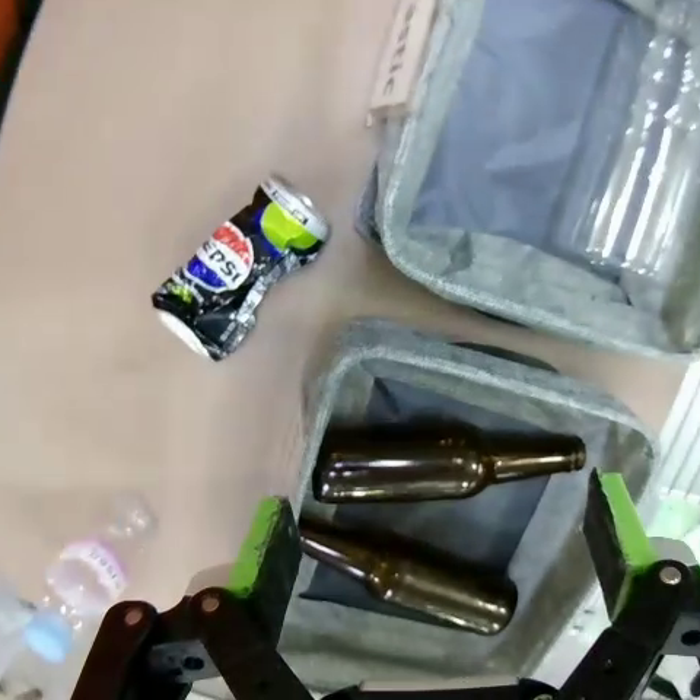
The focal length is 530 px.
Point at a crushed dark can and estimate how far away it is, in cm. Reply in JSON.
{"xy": [207, 302], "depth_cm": 33.7}
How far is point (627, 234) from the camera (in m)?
0.331
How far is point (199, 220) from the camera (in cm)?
36.1
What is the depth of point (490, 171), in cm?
33.5
